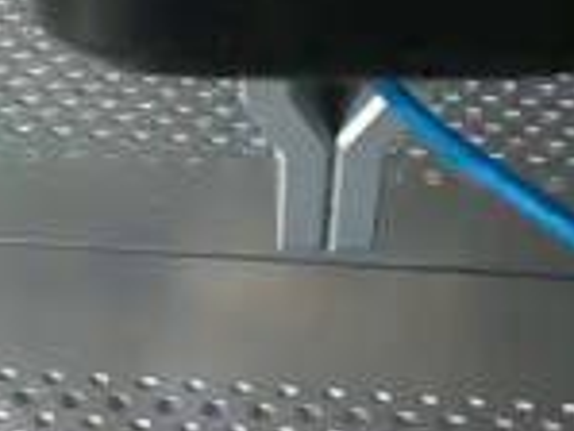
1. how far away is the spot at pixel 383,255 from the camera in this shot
54.9 centimetres
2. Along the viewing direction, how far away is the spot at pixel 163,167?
57.3 centimetres
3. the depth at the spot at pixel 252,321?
52.2 centimetres
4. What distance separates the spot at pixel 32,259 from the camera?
53.5 centimetres
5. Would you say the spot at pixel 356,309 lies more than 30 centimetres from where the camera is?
yes
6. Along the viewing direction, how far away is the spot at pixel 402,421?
50.0 centimetres
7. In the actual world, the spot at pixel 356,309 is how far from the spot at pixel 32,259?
15.0 centimetres
